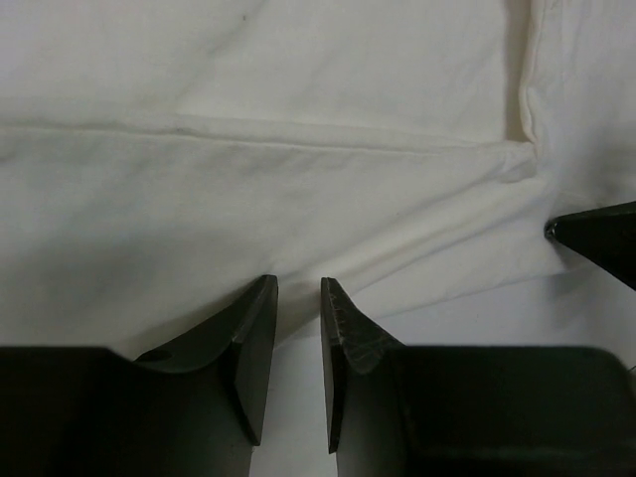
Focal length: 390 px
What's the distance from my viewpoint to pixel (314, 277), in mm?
~159 mm
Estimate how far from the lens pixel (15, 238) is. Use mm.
~105 mm
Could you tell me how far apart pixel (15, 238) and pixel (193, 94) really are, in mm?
~66 mm
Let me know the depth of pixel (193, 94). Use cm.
~12.5 cm
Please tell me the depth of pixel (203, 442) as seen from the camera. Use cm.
~6.5 cm
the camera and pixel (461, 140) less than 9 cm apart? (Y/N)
N
